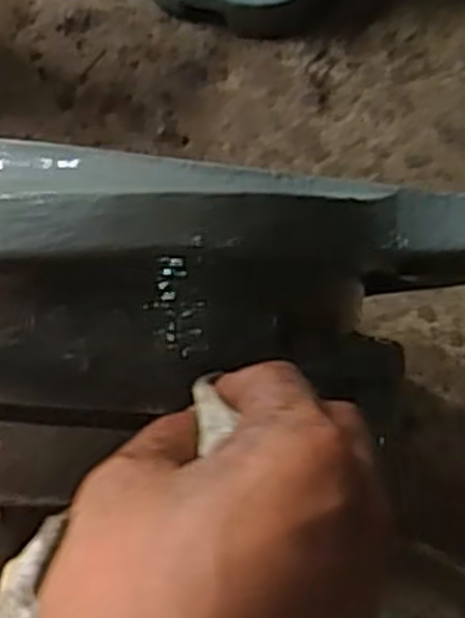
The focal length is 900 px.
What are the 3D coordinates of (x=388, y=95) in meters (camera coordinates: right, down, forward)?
(0.110, -0.151, 0.624)

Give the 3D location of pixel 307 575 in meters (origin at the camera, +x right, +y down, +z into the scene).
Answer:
(0.017, 0.059, 0.197)

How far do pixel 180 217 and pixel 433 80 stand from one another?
16.52 inches

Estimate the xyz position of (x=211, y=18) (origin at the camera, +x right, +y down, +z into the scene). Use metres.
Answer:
(-0.014, -0.207, 0.639)

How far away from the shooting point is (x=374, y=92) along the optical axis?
0.626 m

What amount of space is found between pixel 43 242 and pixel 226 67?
41.2cm

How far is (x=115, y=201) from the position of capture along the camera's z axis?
0.846ft

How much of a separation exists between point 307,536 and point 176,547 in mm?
29

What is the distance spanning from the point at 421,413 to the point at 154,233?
30.7 cm

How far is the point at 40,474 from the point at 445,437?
0.994 feet

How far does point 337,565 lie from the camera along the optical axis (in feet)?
0.673

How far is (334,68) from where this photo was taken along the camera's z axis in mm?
631

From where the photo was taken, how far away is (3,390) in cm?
27.5

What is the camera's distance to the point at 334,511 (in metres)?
0.206

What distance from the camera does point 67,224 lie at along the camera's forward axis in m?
0.254

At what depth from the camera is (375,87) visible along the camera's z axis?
627 millimetres

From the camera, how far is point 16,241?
0.831ft
